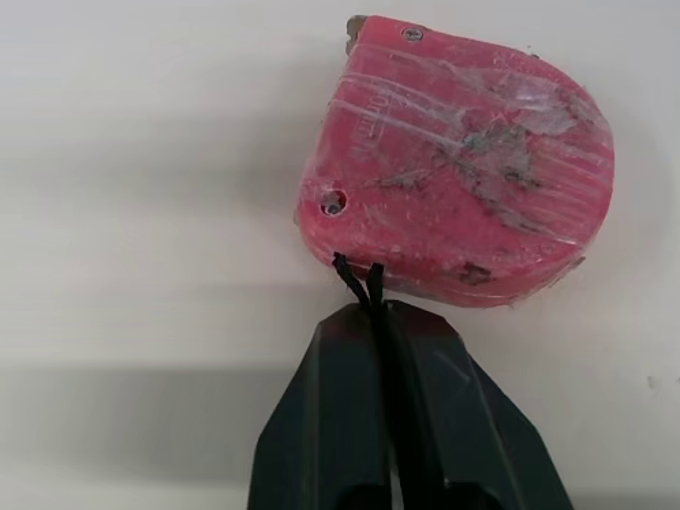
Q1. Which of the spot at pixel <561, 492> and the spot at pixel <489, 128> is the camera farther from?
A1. the spot at pixel <489, 128>

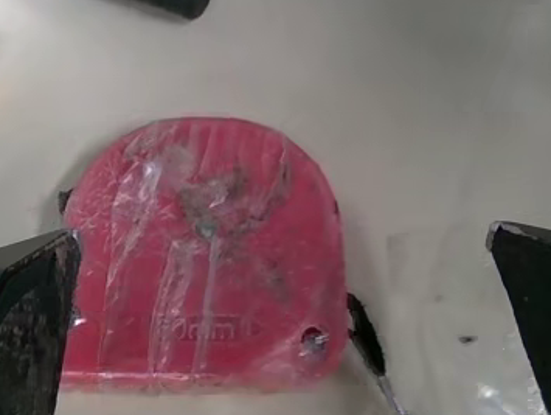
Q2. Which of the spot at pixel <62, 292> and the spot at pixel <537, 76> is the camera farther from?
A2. the spot at pixel <537, 76>

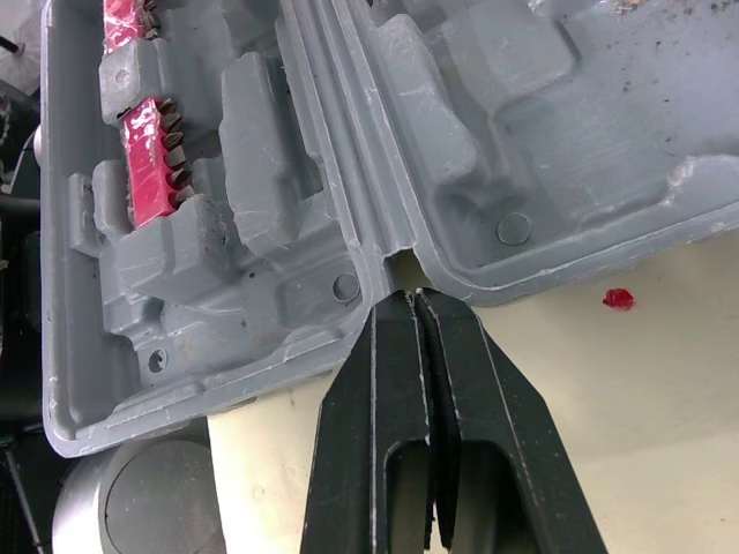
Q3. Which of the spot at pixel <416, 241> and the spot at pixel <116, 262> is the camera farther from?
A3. the spot at pixel <116, 262>

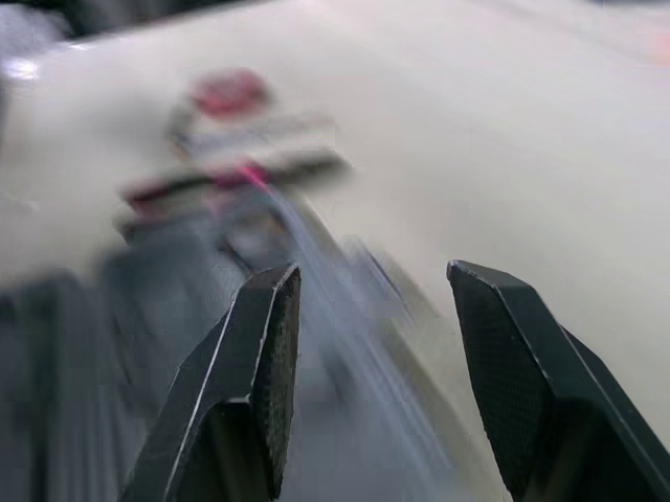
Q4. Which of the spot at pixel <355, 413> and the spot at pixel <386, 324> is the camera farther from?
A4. the spot at pixel <386, 324>

